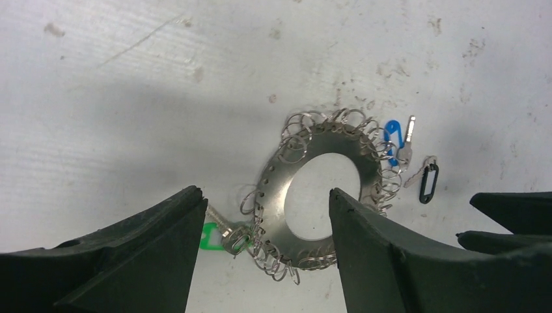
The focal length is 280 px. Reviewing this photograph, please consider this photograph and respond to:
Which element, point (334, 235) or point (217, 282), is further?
point (217, 282)

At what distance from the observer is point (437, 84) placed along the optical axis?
0.958ft

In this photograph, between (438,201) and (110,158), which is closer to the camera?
(110,158)

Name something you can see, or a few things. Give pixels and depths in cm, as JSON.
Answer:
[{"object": "green-headed key", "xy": [210, 237], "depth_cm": 22.2}]

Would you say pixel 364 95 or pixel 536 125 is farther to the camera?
pixel 536 125

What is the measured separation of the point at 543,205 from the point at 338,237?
0.776 ft

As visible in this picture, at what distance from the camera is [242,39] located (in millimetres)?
196

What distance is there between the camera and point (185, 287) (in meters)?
0.121

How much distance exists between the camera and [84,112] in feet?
0.546

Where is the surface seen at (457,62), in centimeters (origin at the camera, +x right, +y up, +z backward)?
(19.6, 10.4, -29.7)

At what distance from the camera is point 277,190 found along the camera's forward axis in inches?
9.35

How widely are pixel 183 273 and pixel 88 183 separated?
0.343ft

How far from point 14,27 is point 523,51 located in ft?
1.605

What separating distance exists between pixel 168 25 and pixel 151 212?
0.127 m

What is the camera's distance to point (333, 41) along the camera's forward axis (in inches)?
8.94

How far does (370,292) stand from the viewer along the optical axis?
0.268ft

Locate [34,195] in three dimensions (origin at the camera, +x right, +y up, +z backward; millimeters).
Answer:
(-143, -21, -166)

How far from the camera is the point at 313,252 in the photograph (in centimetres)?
27.1
